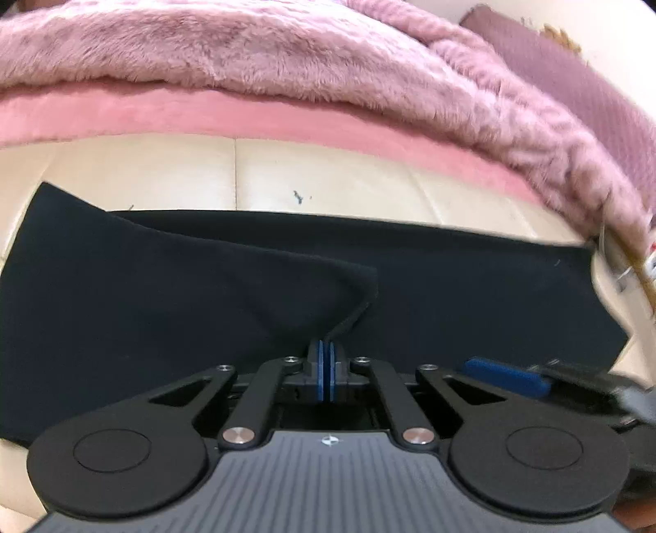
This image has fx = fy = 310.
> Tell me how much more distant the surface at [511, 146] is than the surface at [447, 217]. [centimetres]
14.3 centimetres
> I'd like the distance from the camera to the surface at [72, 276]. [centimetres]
12.8 centimetres
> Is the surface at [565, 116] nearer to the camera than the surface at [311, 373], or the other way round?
the surface at [311, 373]
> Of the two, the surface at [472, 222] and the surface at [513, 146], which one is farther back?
the surface at [513, 146]
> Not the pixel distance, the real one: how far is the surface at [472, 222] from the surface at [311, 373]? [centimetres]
31.1 centimetres
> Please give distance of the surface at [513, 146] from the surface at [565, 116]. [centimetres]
23.5 centimetres
